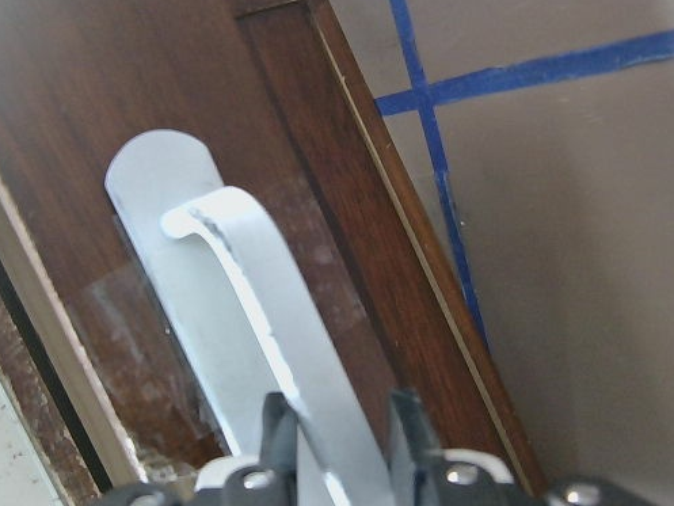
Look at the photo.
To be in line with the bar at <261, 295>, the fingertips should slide 1.9 cm left.
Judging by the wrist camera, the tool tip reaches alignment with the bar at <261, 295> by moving up.
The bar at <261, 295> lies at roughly 13.7 cm from the camera.
